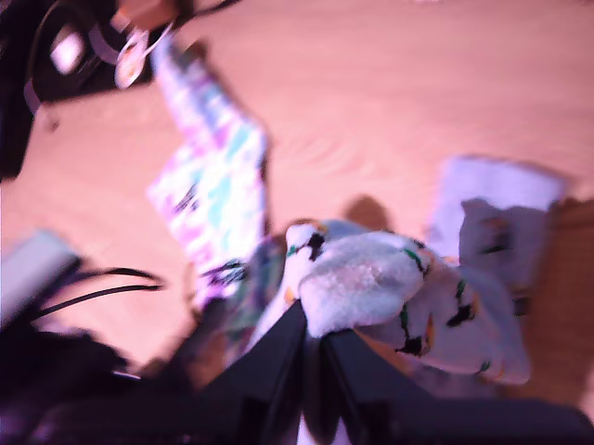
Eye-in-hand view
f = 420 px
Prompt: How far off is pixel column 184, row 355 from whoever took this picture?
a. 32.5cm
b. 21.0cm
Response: b. 21.0cm

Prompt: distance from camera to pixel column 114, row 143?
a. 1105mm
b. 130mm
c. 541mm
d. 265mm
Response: c. 541mm

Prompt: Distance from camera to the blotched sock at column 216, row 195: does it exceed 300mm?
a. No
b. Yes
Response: b. Yes

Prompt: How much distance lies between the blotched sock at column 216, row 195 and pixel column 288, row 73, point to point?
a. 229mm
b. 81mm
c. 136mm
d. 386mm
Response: c. 136mm

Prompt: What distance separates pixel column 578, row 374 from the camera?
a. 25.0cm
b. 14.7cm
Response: a. 25.0cm

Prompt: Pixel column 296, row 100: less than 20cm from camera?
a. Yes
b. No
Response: b. No

